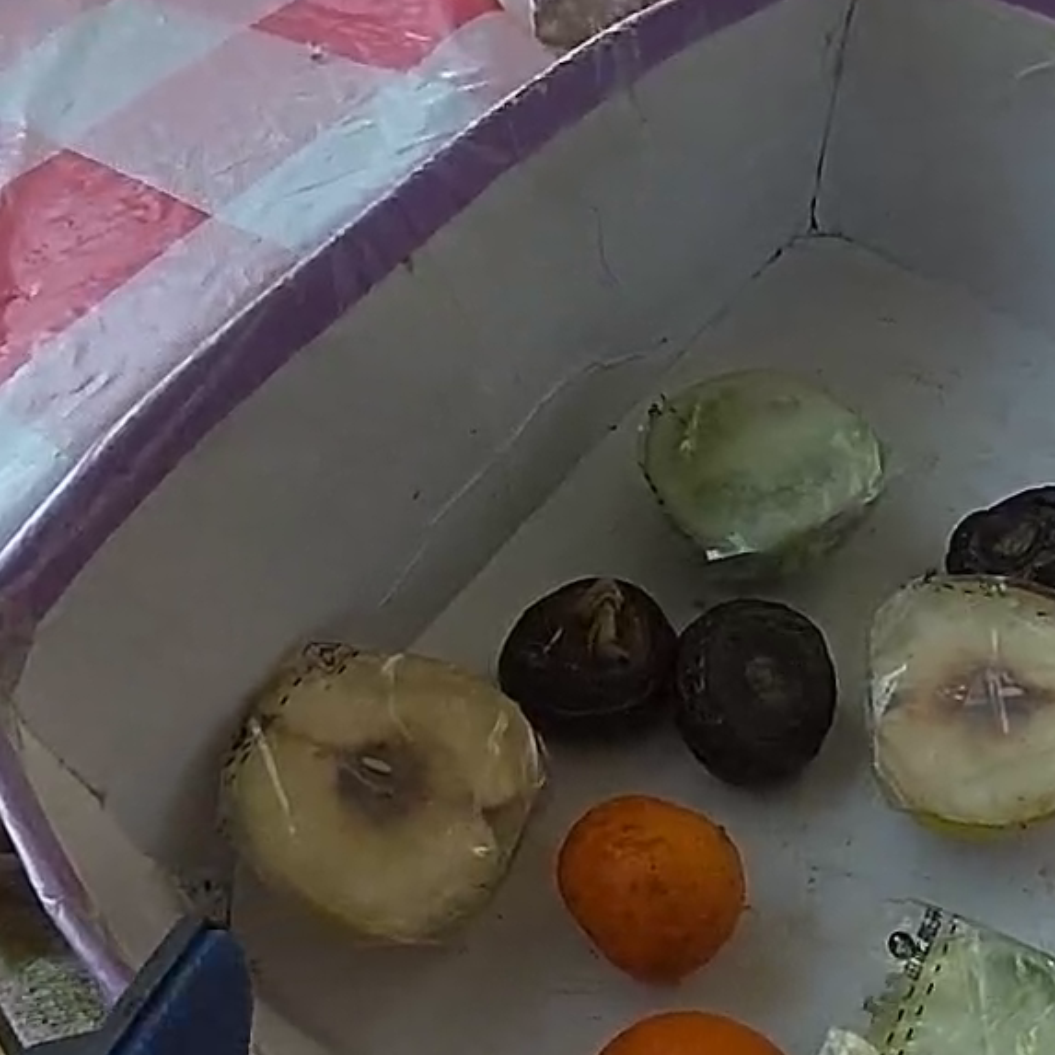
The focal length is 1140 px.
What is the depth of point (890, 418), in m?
0.323
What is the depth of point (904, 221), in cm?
34.7
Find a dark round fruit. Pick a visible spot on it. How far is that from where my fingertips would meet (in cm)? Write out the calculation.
Where the fingertips would meet: at (666, 923), depth ≈ 13.1 cm
Dark round fruit: at (750, 680), depth ≈ 24.6 cm
Forward = object depth − fingertip depth = 24.6 − 13.1 = 11.5 cm
Right of the fingertips ≈ 1.8 cm
Down from the fingertips ≈ -2.3 cm
Straight-line distance = √(forward² + right² + down²) = √(11.5² + 1.8² + (-2.3)²) = 11.9 cm
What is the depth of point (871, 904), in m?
0.245
